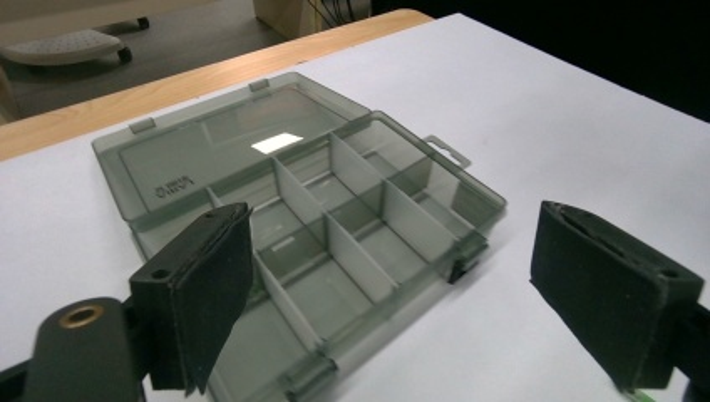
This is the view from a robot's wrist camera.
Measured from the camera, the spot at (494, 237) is 0.27 m away.
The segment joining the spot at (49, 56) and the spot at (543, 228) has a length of 1.94 m.
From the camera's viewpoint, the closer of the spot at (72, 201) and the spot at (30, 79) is the spot at (72, 201).
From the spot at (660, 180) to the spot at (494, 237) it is 0.17 m.
